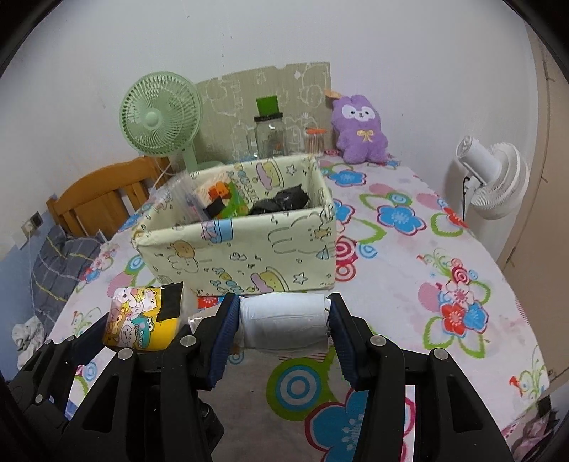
What's the distance to the box at column 242, row 256 from the camera position?
Answer:
7.5 inches
Next: the white tissue roll at column 285, row 321 or the spot at column 341, row 292, which is closer to the camera?
Answer:
The white tissue roll at column 285, row 321
checking depth order, the spot at column 343, row 164 or the spot at column 302, row 386 nearer the camera?
Answer:
The spot at column 302, row 386
Depth of the spot at column 258, row 225 from the viewer?
Answer:
6.6 inches
Roughly how far is the white tissue roll at column 285, row 321 from the spot at column 341, row 292 in the actual scene?
Answer:
5.2 inches
For this image, determine the depth of the spot at column 370, row 129.
Answer:
18.2 inches
What's the as-the-crow-flies distance from the box at column 242, row 256 to the spot at column 370, row 129?
Answer:
18.7 inches
